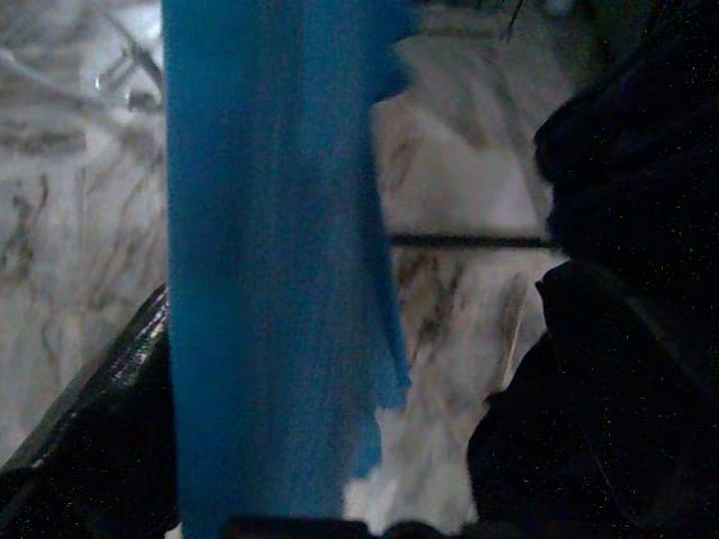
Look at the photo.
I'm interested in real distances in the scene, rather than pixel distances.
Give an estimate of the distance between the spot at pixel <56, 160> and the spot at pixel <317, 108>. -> 41.1 in
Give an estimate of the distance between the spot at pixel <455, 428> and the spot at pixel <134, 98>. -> 36.2 in
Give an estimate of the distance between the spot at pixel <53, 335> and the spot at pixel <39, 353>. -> 1.3 in
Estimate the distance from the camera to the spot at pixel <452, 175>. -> 38.3 in
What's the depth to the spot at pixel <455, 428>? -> 28.8 in
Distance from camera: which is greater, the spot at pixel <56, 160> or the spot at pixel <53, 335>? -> the spot at pixel <56, 160>
